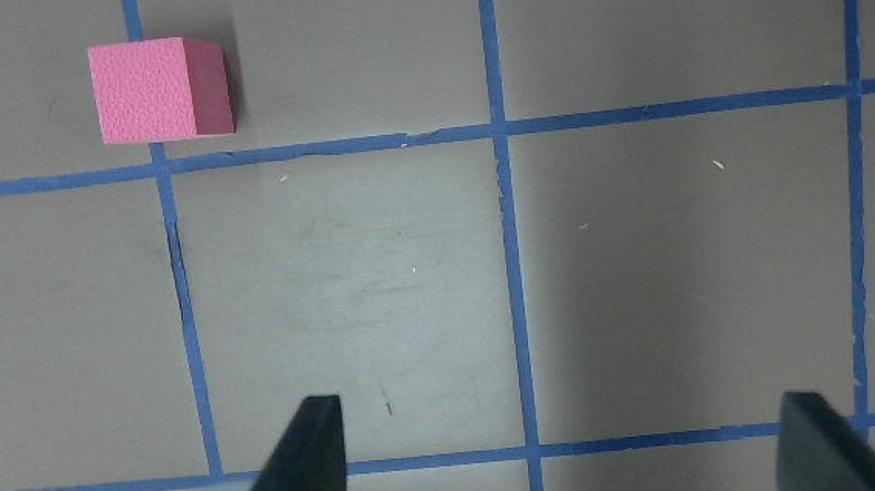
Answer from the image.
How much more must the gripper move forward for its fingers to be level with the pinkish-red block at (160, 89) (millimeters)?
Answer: 299 mm
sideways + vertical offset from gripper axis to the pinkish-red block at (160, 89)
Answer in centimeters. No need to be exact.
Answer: Left by 23 cm; up by 6 cm
